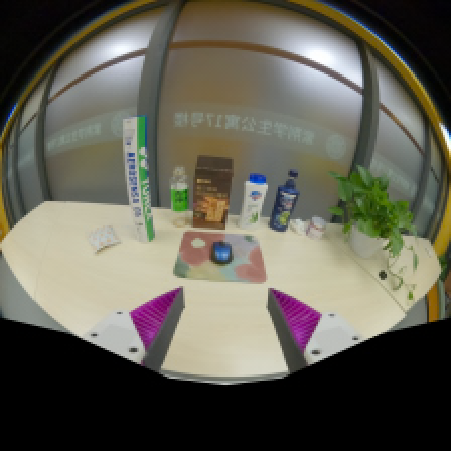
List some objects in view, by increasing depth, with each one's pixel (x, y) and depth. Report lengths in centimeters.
white tissue packet: [101, 238]; 47.8 cm
floral mouse pad: [194, 262]; 48.8 cm
blue computer mouse: [222, 250]; 49.2 cm
brown box: [212, 180]; 52.9 cm
clear green-label bottle: [180, 188]; 54.2 cm
white bottle blue cap: [258, 180]; 55.3 cm
dark blue bottle: [286, 196]; 58.2 cm
small white jar: [317, 226]; 62.4 cm
white tissue packet: [298, 226]; 66.7 cm

